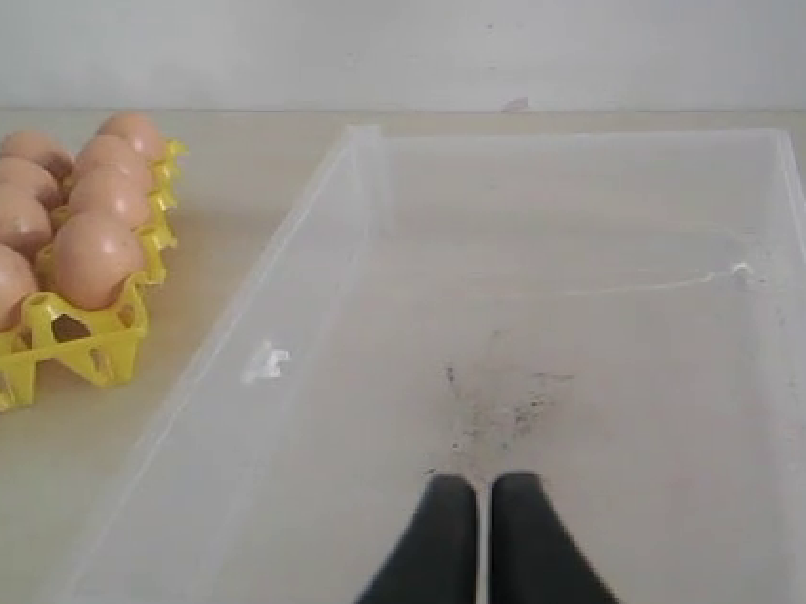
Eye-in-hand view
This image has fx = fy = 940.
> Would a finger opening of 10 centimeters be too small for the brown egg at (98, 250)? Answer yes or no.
no
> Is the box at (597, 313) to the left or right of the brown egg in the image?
right
